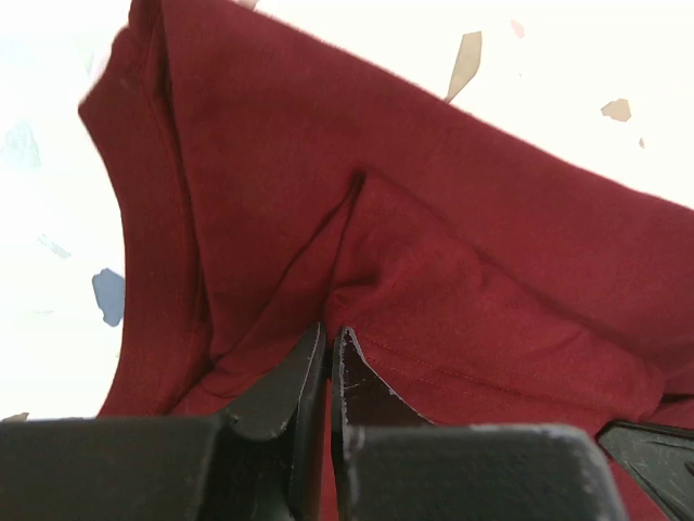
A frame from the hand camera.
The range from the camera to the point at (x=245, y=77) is 12.4 centimetres.
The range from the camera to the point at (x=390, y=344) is 16.7 centimetres.
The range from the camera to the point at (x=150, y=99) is 12.1 centimetres.
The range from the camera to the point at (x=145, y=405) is 15.9 centimetres.
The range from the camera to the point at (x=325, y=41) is 13.2 centimetres.
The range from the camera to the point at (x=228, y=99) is 12.6 centimetres.
